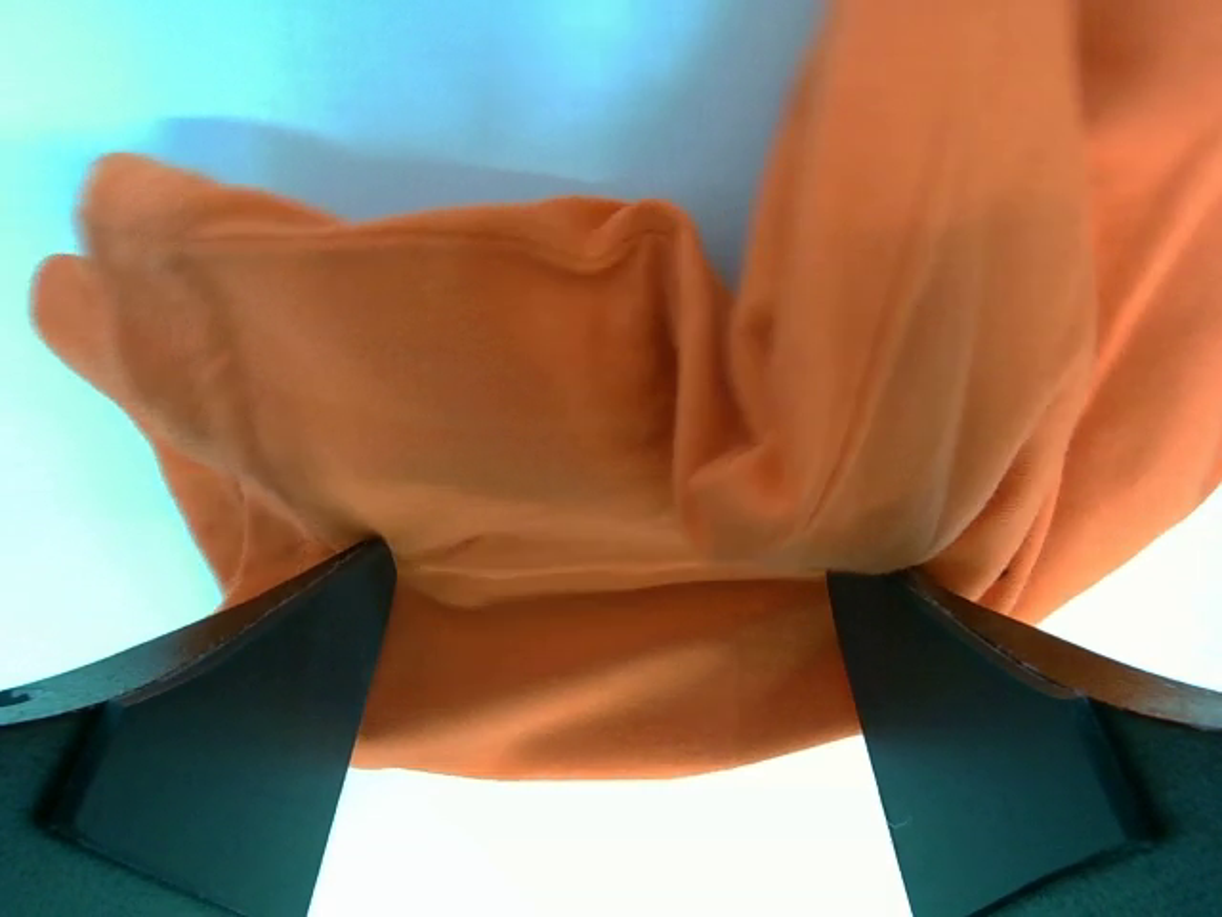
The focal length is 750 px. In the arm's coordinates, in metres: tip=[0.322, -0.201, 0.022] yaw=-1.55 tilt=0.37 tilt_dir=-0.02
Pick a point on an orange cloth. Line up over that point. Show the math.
Orange cloth: pixel (617, 463)
Where the gripper would land: (607, 556)
Gap right in the picture ~ 0.003 m
Gap up in the picture ~ 0.029 m
Picture right, in the arm's axes = (cos(yaw), sin(yaw)) = (cos(-1.55), sin(-1.55)) = (0.021, -1.000)
Picture up, in the arm's axes = (-sin(yaw), cos(yaw)) = (1.000, 0.021)
Move = gap right * picture right + gap up * picture up = 0.003 * (0.021, -1.000) + 0.029 * (1.000, 0.021) = (0.029, -0.002) m
New position = tip + move = (0.322, -0.201) + (0.029, -0.002) = (0.351, -0.203) m
Distance to move = sqrt(0.029**2 + (-0.002)**2) = 0.029 m
Lined up before moving (within 0.02 m)? 0.029 >= 0.02, so no
